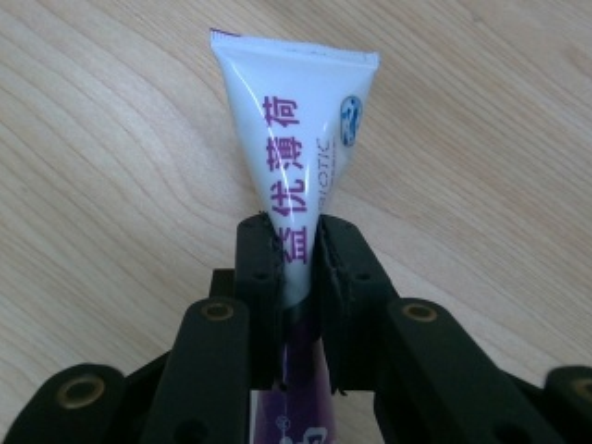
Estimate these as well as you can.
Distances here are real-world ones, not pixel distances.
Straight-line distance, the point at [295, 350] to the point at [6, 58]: 15.2 cm.
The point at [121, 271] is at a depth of 13.5 cm.
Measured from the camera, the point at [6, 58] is 14.2 cm away.
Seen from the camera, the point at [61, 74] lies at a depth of 14.3 cm.
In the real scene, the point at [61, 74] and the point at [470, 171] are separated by 15.5 cm, point to point.
